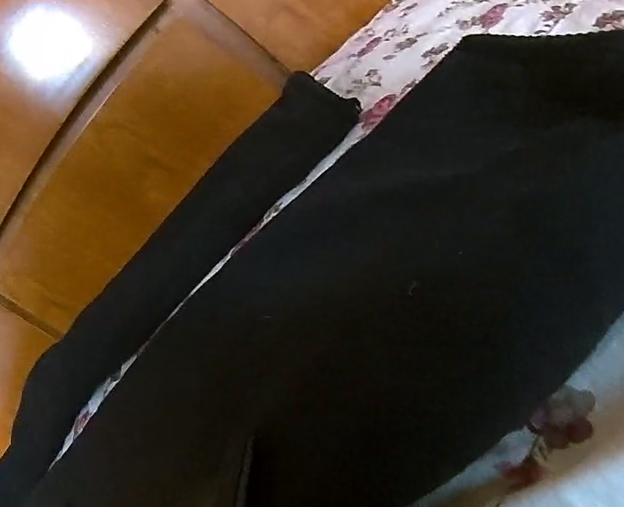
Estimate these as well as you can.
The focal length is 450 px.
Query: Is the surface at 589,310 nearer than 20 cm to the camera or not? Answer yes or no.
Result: yes
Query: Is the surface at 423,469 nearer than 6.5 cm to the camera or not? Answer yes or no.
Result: no
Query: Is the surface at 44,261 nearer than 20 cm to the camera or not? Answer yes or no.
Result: no
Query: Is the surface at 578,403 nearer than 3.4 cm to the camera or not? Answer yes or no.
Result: no
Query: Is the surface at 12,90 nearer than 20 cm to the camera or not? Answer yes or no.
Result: no
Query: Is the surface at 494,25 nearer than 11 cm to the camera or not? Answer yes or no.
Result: no
